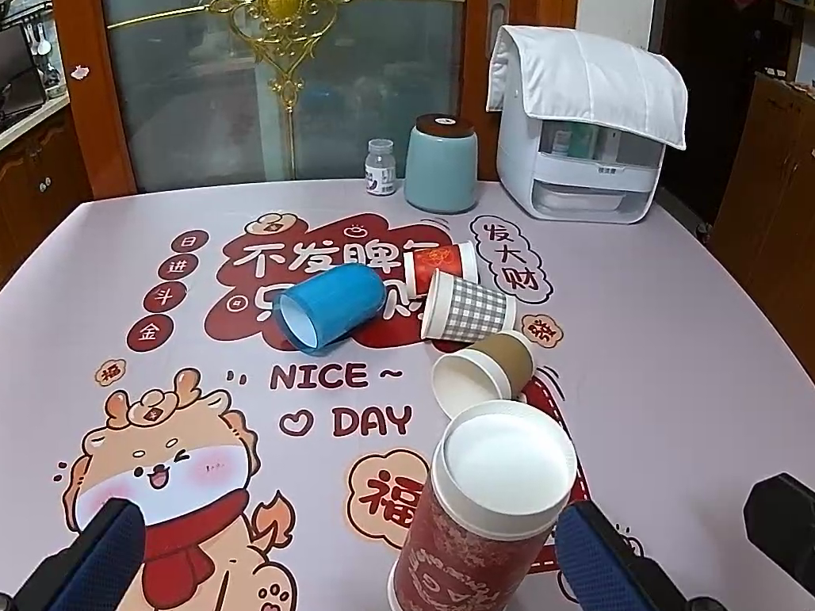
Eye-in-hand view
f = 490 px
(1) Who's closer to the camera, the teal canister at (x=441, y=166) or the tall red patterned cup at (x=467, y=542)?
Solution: tall red patterned cup
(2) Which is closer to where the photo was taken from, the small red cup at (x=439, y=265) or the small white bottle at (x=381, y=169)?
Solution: small red cup
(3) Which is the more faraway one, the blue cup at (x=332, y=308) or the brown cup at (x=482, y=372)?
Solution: blue cup
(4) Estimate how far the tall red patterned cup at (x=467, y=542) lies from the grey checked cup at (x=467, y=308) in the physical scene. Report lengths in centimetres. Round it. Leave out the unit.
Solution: 30
